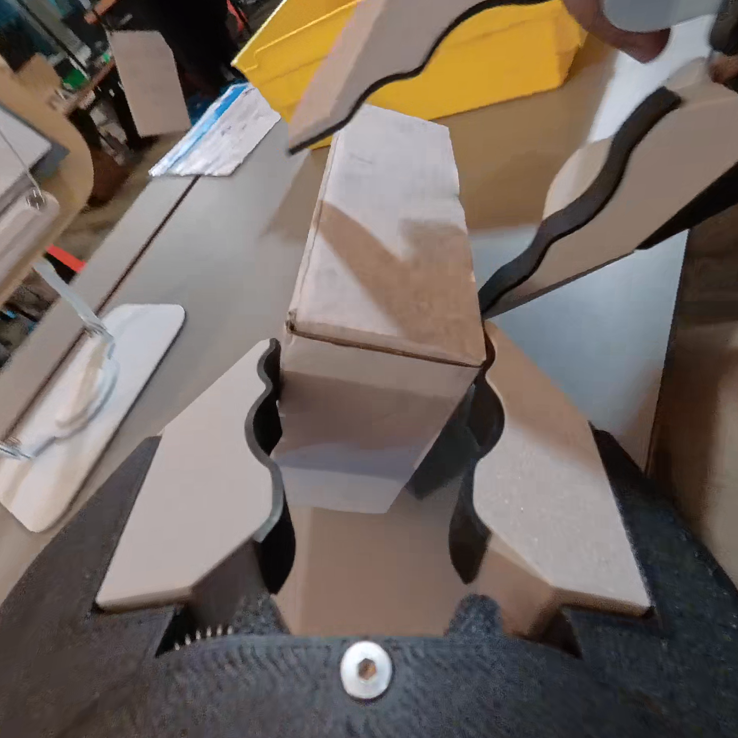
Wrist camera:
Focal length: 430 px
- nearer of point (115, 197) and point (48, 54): Point (115, 197).
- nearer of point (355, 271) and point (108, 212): Point (355, 271).
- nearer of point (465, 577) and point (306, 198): Point (465, 577).
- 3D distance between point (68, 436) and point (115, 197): 427.6 centimeters.
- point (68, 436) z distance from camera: 39.9 centimeters.
